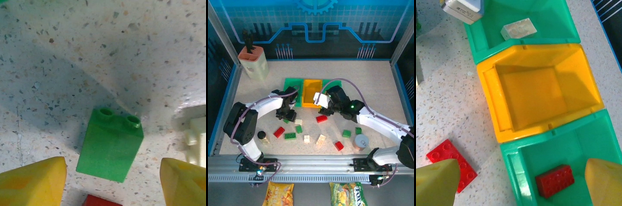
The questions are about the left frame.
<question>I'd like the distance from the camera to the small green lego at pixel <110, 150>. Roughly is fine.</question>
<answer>10 cm</answer>
